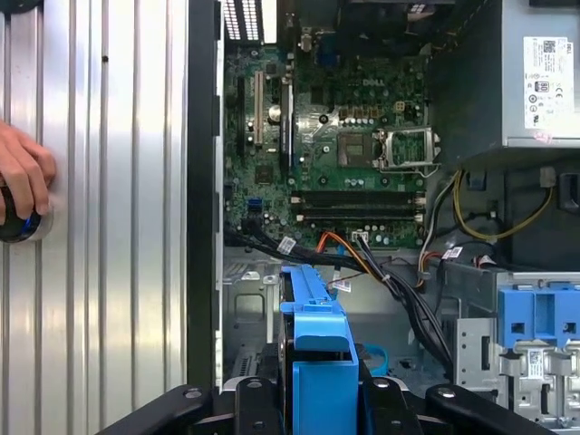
Input: how far the surface at <443, 391> from the surface at <240, 134>
Output: 14.5 inches
Input: how far the round knob located at <17, 227> from the surface at <328, 209>
Output: 14.1 inches
Input: how far the surface at <477, 26> from the surface at <389, 356>
Output: 14.9 inches
Input: how far the surface at <358, 384> from the surface at <57, 196>
Output: 18.0 inches
Input: Distance from camera to the surface at <240, 134>: does it exceed 38 inches? Answer yes or no.
Output: no
